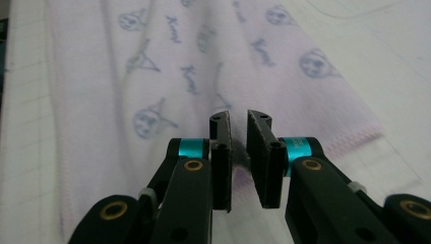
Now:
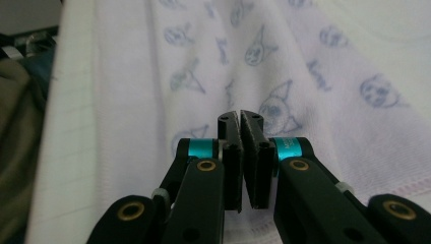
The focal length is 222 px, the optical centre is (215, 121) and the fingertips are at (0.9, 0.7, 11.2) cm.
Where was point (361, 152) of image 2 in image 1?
[300, 120]
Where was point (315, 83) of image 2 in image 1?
[260, 60]
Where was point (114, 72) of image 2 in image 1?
[69, 61]
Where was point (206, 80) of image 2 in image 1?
[161, 62]
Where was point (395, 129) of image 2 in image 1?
[327, 96]
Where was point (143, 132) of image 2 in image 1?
[102, 117]
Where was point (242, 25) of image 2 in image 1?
[193, 7]
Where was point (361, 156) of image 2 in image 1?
[299, 123]
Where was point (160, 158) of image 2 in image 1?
[119, 142]
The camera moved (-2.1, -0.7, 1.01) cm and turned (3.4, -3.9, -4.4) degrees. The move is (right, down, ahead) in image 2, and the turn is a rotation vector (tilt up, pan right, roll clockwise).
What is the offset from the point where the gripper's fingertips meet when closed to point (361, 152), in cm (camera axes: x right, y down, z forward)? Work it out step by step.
Same point in image 1: (300, 120)
Lens distortion: small
Without the rotation = (300, 120) rotated by (-3.4, 3.9, 4.4) degrees = (317, 141)
Disparity in x = 317 - 361 = -44 px
Pixels from centre = 317 - 215 = 102 px
Depth = (focal length * move right - pixels from centre * move ahead) / disparity = (222 * (-2.1) - 102 * 1.01) / (-44) = (-466.2 - 103.02) / (-44) = -569.22 / (-44) = 12.9 cm
Right of the camera = (x - centre x) * depth / focal length = (361 - 215) * 12.9 / 222 = 8.5 cm
Down from the camera = (y - centre y) * depth / focal length = (152 - 121) * 12.9 / 222 = 1.8 cm
From the fingertips = (right, down, depth) - fingertips = (8.5, 1.8, 12.9) - (0.9, 0.7, 11.2) = (7.6, 1.1, 1.7) cm
Between the fingers? no
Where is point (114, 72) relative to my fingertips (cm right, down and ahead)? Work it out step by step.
Same point in image 1: (69, 61)
Lens distortion: small
Without the rotation = (69, 61) rotated by (-3.4, 3.9, 4.4) degrees = (96, 67)
Disparity in x = 96 - 114 = -18 px
Pixels from centre = 96 - 215 = -119 px
Depth = (focal length * move right - pixels from centre * move ahead) / disparity = (222 * (-2.1) - (-119) * 1.01) / (-18) = (-466.2 - (-120.19)) / (-18) = -346.01 / (-18) = 19.2 cm
Right of the camera = (x - centre x) * depth / focal length = (114 - 215) * 19.2 / 222 = -8.7 cm
Down from the camera = (y - centre y) * depth / focal length = (72 - 121) * 19.2 / 222 = -4.2 cm
From the fingertips = (right, down, depth) - fingertips = (-8.7, -4.2, 19.2) - (0.9, 0.7, 11.2) = (-9.6, -4.9, 8.0) cm
Between the fingers? no
